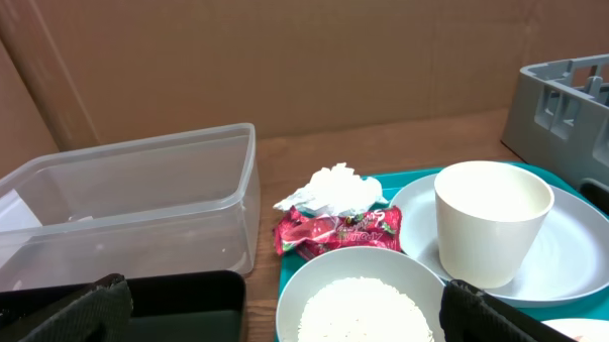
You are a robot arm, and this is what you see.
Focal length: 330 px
How far left/right, up/down and in/out from the fingertips is the teal tray @ 592,307, in metres? Round it. Tell me briefly.
It's 0.23 meters to the right, 0.12 meters down and 0.10 meters forward.
